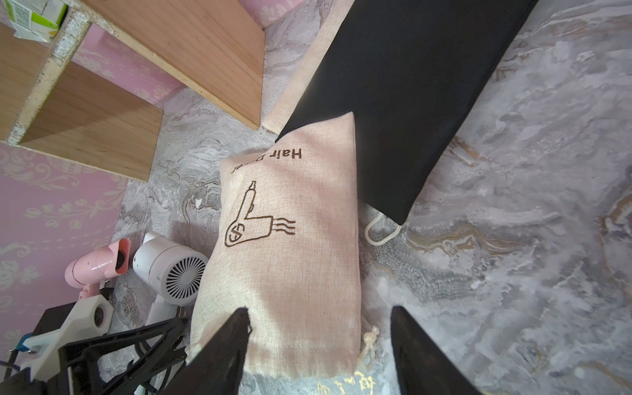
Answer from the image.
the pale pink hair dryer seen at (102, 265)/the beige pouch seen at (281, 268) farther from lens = pale pink hair dryer
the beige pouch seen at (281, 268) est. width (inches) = 5.1
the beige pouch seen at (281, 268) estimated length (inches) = 7.5
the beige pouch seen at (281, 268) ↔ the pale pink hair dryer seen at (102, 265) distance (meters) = 0.493
